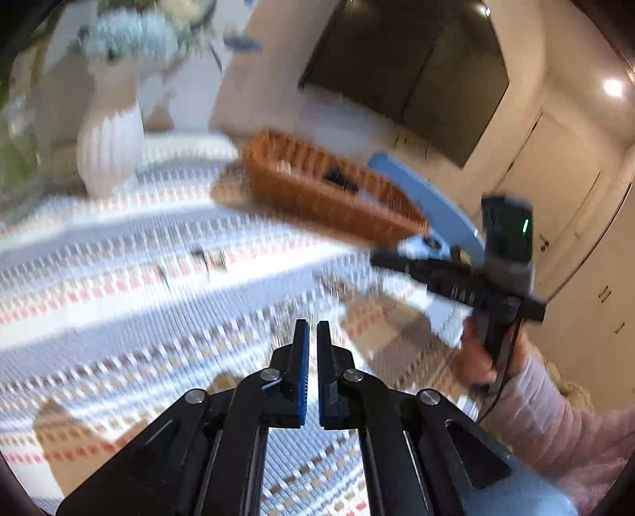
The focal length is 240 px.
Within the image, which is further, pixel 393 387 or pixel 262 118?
pixel 262 118

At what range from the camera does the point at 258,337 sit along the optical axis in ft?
0.61

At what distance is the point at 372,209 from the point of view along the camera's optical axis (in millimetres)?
295

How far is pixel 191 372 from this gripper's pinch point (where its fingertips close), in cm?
9.6

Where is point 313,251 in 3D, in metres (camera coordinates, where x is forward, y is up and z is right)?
(0.295, 0.015, -0.002)

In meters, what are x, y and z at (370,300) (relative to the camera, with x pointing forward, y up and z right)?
(0.272, -0.042, 0.063)

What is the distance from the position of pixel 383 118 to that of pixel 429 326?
422 mm

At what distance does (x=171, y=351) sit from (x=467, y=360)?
0.27 metres

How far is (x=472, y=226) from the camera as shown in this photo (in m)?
0.48

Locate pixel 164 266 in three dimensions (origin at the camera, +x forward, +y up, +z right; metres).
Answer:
(0.192, -0.002, -0.137)

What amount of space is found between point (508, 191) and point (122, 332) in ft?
8.85

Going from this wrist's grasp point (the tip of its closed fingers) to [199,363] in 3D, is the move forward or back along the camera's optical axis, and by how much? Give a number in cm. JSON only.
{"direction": "forward", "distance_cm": 2.0}

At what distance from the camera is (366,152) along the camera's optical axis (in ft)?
2.18

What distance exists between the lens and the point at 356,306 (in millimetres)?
257

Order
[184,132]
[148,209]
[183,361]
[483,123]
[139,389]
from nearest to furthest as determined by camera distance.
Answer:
[139,389] < [183,361] < [148,209] < [184,132] < [483,123]

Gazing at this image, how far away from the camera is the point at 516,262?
149mm

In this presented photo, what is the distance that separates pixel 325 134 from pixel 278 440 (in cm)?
59.3

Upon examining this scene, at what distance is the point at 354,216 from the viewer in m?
0.31

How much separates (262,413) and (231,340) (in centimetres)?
12.4

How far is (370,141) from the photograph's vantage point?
2.083 feet

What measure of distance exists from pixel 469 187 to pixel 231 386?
2.13 m

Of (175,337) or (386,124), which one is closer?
(175,337)

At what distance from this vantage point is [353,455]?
0.460 ft

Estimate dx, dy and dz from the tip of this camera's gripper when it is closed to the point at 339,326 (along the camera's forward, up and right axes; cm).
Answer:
(9.7, -2.5, 2.3)

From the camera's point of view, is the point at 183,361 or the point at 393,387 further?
the point at 393,387

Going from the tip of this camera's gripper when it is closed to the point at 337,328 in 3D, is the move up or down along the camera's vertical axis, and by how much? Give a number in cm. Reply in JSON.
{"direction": "down", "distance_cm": 2.7}

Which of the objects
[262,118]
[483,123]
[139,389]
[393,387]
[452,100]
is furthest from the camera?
[483,123]
